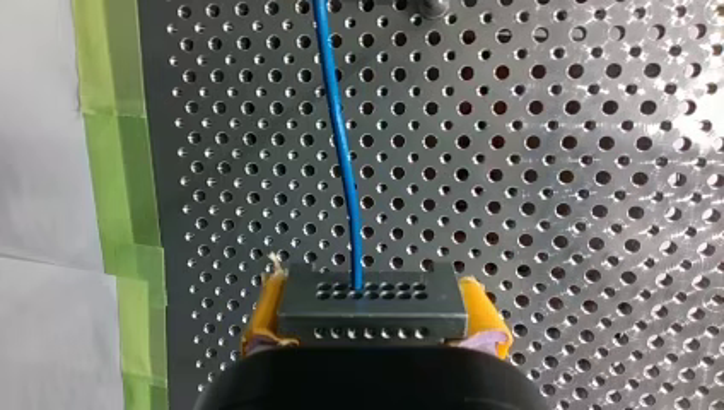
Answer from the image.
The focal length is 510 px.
Query: Of point (617,45) and point (246,168), which sits deeper in the scene?
Result: point (246,168)
Query: Report the depth value at point (197,52). Use inches. Digits only.
Result: 13.2
Query: need distance point (617,45) to point (197,52)
Use inches. Digits only.
Result: 10.0
Query: Need depth of point (576,176) from the camera. Use inches. Digits only.
Result: 12.0
Query: Estimate the camera's range to point (132,99). Use inches. Digits only.
Result: 14.0
